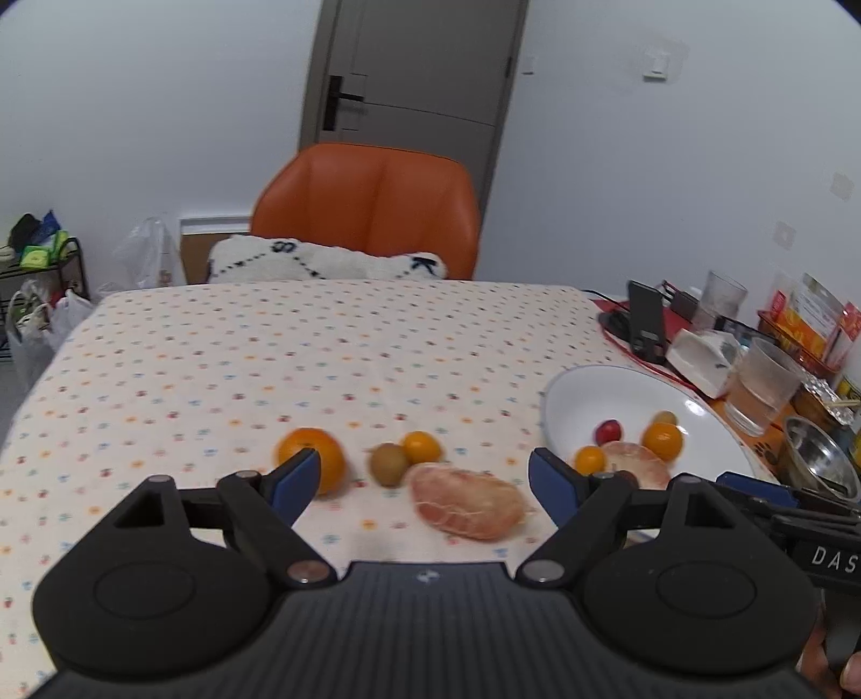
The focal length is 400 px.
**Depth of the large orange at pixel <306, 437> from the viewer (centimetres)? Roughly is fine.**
23

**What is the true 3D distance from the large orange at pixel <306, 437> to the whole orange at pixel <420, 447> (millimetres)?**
76

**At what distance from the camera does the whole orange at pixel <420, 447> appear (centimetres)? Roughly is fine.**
26

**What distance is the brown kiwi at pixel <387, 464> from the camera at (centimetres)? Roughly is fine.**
24

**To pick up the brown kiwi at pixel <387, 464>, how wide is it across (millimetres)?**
24

